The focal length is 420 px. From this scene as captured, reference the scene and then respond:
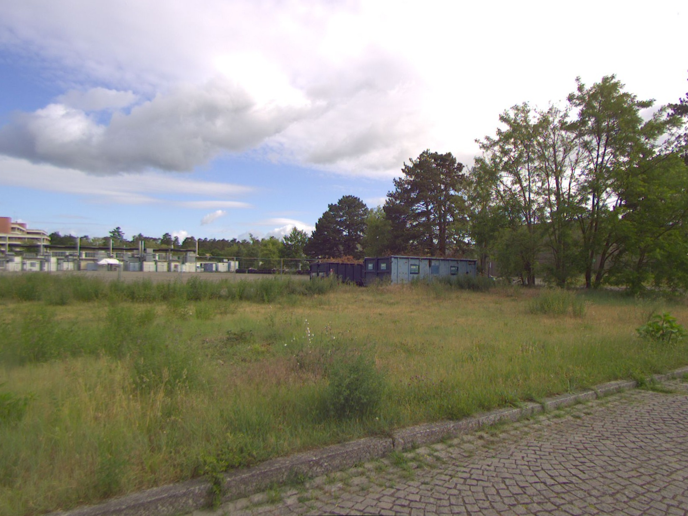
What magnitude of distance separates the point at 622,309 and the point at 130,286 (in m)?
16.4

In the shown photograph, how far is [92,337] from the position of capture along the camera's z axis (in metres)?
8.03

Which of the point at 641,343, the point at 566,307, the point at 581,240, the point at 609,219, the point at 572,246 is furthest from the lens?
the point at 572,246

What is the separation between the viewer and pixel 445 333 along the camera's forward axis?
29.4 feet

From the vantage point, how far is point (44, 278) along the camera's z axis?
658 inches

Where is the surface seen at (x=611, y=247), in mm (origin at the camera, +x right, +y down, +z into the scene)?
(12225, -482, 18923)

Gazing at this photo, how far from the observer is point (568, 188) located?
2348cm

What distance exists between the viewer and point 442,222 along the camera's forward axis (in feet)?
223

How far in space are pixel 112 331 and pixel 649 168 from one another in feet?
70.5

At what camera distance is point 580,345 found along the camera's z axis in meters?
6.77

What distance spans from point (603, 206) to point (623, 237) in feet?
5.47

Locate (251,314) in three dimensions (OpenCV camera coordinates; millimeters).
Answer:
(-2619, 1534, 12088)

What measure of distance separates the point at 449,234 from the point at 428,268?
39.2 meters

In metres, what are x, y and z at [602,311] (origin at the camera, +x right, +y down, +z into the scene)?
(8.05, 1.62, 12.90)

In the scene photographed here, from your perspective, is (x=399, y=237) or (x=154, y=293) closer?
(x=154, y=293)

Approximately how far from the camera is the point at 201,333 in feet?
28.7

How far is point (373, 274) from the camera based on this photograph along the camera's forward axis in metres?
19.6

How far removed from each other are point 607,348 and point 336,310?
8.09m

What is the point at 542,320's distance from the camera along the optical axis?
11.3 metres

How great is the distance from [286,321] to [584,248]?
51.8ft

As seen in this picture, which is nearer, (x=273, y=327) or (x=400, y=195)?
(x=273, y=327)

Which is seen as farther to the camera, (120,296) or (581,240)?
(581,240)

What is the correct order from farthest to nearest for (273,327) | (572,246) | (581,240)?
(572,246)
(581,240)
(273,327)
